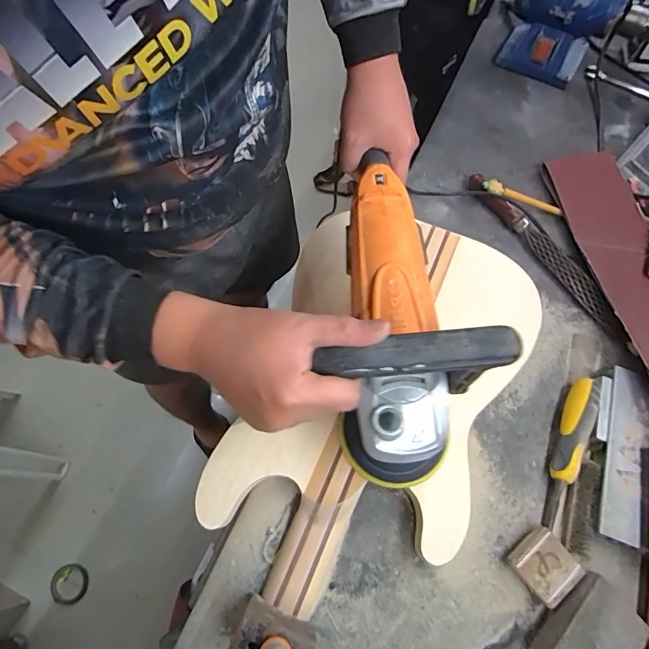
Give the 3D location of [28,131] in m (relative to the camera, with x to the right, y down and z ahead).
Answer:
(-0.148, -0.097, 0.204)

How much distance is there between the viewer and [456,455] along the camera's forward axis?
17.59 inches

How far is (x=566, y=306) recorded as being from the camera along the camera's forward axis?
57.2cm

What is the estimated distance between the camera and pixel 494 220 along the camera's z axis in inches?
24.76

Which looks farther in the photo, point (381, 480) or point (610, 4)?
point (610, 4)

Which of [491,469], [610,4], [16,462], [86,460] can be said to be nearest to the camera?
[491,469]

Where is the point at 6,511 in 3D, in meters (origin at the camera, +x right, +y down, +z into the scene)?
(-0.980, 0.577, 1.252)

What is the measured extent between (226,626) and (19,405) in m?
1.17

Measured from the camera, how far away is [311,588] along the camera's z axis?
42.2cm

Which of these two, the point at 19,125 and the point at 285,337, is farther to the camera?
the point at 285,337

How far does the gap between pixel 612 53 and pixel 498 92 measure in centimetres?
26.1

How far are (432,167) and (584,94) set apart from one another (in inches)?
13.67

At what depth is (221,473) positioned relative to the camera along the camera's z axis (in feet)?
1.45

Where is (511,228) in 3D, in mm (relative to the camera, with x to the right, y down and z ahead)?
(283, -146, 615)

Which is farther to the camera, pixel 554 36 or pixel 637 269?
pixel 554 36

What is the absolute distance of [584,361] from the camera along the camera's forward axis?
538mm

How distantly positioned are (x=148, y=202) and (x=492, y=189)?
1.606ft

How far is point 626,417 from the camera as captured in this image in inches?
19.23

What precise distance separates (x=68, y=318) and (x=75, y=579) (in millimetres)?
1139

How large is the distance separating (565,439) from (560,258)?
262 millimetres

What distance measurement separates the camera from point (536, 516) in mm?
460

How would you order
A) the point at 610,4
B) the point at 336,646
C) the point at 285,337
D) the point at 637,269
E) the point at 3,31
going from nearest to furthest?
the point at 3,31
the point at 285,337
the point at 336,646
the point at 637,269
the point at 610,4

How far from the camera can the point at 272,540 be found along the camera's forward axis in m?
0.45
